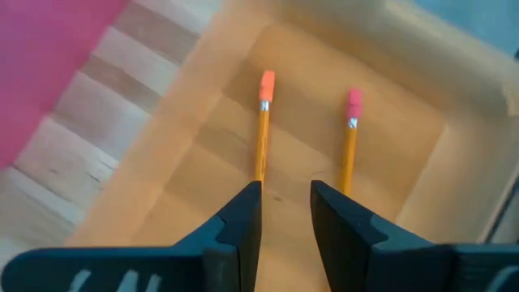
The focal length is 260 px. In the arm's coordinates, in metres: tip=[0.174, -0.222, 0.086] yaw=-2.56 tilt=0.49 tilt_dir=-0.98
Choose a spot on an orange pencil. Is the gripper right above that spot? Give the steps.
Orange pencil: pixel (353, 110)
Going straight down, the gripper lands at: (279, 187)
Offset right in the image: about 0.056 m
Offset up in the image: about 0.059 m
Image right, in the arm's axes = (cos(yaw), sin(yaw)) = (cos(-2.56), sin(-2.56)) = (-0.836, -0.549)
Image up, in the arm's axes = (-sin(yaw), cos(yaw)) = (0.549, -0.836)
Move = offset right * image right + offset up * image up = 0.056 * (-0.836, -0.549) + 0.059 * (0.549, -0.836) = (-0.014, -0.080) m
Target = tip + move = (0.174, -0.222) + (-0.014, -0.080) = (0.160, -0.302) m
Distance to move = sqrt((-0.014)^2 + (-0.080)^2) = 0.081 m
Lined up (within 0.02 m)? 0.081 >= 0.02, so no
